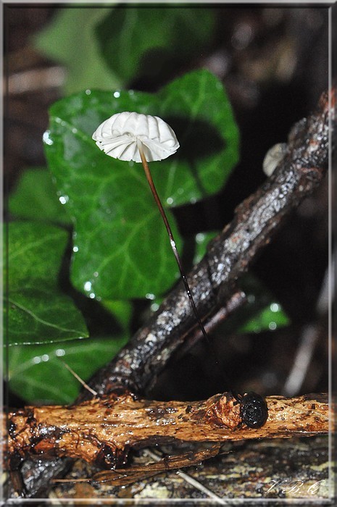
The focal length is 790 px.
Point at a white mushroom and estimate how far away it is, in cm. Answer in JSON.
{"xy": [143, 148], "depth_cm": 15.2}
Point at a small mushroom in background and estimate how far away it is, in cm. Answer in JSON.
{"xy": [273, 158], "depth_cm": 16.9}
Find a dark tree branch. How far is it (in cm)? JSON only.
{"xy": [225, 256], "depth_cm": 16.6}
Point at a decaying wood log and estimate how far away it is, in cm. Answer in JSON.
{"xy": [153, 425], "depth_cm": 15.0}
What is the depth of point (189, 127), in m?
0.179
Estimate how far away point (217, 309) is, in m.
0.168
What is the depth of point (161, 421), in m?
0.150
